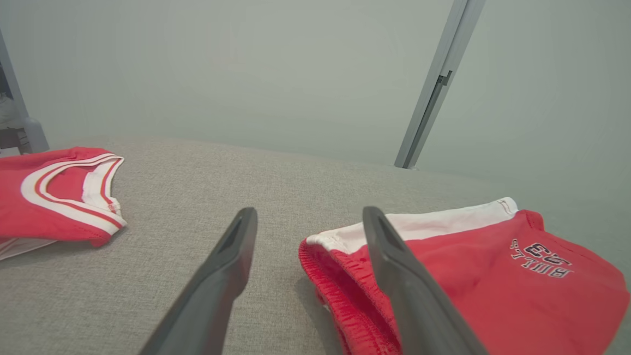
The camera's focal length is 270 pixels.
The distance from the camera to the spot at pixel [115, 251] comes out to 20.3cm.
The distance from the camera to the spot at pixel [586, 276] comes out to 20.8cm.
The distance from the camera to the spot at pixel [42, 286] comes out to 17.0cm.
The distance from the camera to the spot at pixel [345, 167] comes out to 40.8cm.
